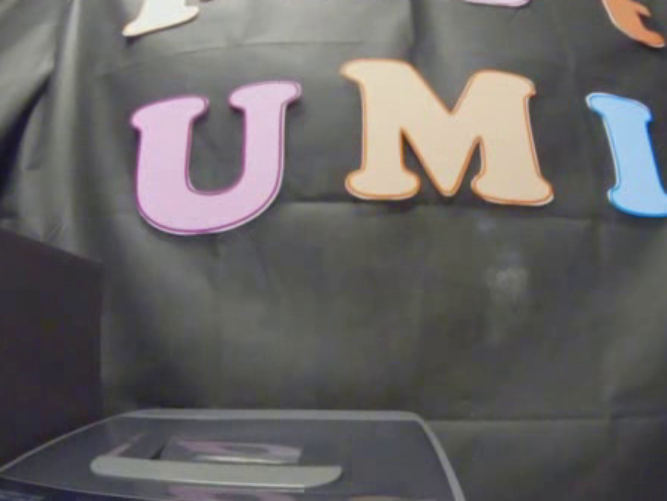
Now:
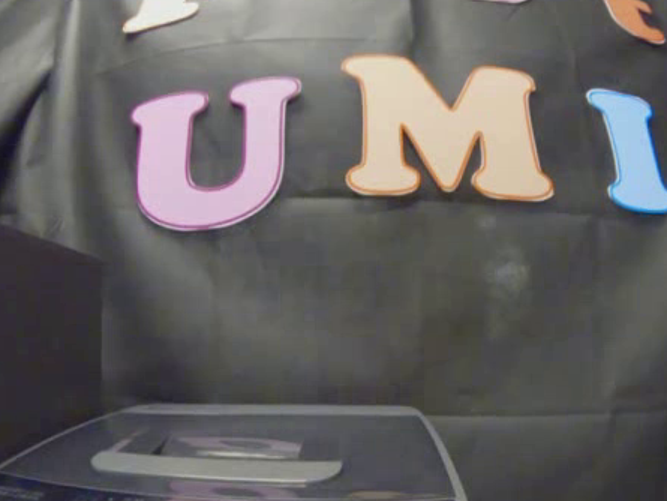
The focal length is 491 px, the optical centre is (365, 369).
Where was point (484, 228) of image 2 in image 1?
[484, 232]
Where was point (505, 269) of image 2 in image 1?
[505, 273]
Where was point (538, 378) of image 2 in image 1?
[540, 376]
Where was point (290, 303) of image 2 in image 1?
[285, 294]
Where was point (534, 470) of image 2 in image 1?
[535, 471]
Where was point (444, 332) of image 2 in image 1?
[444, 326]
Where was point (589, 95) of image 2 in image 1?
[589, 99]
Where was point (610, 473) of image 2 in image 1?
[612, 475]
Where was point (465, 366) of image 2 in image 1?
[465, 362]
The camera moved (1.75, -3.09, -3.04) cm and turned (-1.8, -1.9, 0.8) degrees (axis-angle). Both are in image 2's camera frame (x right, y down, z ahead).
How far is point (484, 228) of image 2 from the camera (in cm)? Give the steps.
Same point in image 1: (484, 232)
Lens distortion: too large to triangulate
Depth by eye ≈ 70.3 cm
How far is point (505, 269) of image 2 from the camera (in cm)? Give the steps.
Same point in image 1: (505, 273)
Lens distortion: too large to triangulate
Depth by eye ≈ 70.9 cm
